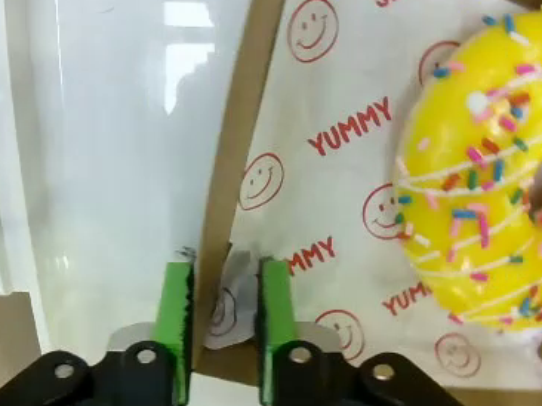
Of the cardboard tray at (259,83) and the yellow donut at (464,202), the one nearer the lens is the yellow donut.
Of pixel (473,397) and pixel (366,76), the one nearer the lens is pixel (366,76).
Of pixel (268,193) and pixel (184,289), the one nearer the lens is pixel (184,289).
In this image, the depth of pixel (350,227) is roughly 159 millimetres.
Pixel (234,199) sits 157 millimetres from the camera.
